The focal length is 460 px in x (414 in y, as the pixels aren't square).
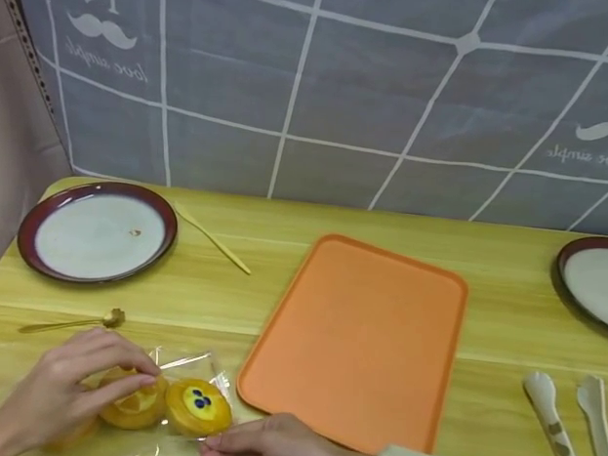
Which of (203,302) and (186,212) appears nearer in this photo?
(203,302)

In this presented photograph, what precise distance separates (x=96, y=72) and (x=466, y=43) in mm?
430

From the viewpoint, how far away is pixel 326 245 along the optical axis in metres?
0.644

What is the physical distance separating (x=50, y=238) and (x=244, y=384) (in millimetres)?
339

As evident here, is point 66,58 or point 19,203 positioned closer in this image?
point 66,58

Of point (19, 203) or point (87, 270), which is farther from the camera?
point (19, 203)

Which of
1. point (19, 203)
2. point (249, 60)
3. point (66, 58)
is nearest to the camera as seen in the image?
point (249, 60)

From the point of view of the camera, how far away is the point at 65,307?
1.734 ft

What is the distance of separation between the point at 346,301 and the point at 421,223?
22.3cm

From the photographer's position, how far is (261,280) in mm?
588

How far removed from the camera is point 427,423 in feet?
1.546

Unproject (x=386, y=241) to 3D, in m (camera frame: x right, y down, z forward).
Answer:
(0.119, 0.023, 0.677)

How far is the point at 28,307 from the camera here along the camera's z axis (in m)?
0.522

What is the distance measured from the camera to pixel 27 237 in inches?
22.76

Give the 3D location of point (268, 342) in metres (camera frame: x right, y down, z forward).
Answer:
(-0.042, 0.150, 0.519)

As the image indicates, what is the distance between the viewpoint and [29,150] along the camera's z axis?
29.35 inches

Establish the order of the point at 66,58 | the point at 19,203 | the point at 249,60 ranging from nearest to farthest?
the point at 249,60 < the point at 66,58 < the point at 19,203

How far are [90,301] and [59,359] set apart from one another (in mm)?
228

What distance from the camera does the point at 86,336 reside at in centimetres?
36.4

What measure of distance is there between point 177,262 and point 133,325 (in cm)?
11.2

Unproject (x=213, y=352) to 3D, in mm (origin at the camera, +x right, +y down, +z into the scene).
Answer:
(-104, 159, 504)

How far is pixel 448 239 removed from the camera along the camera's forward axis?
0.703m

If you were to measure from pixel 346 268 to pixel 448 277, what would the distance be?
13.9 cm
